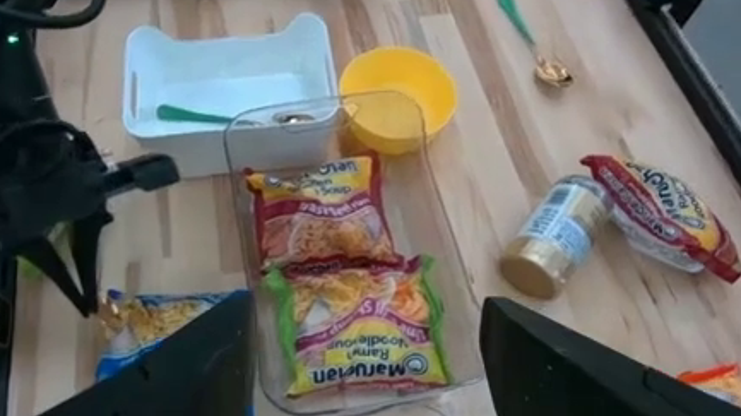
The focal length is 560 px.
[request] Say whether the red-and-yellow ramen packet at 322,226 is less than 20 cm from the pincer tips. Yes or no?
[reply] No
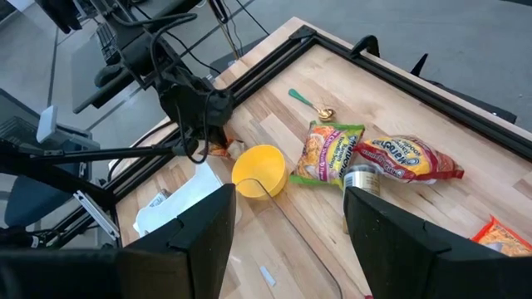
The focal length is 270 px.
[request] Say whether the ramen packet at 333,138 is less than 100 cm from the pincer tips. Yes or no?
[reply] Yes
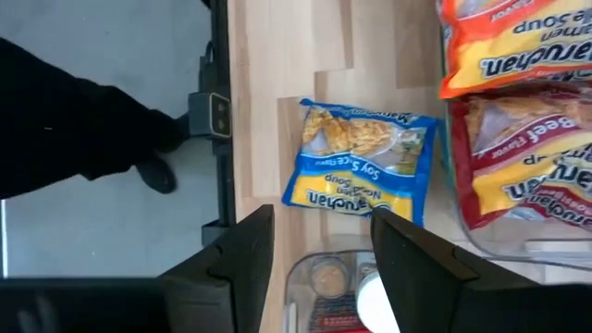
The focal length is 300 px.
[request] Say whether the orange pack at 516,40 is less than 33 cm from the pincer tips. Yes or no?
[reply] Yes
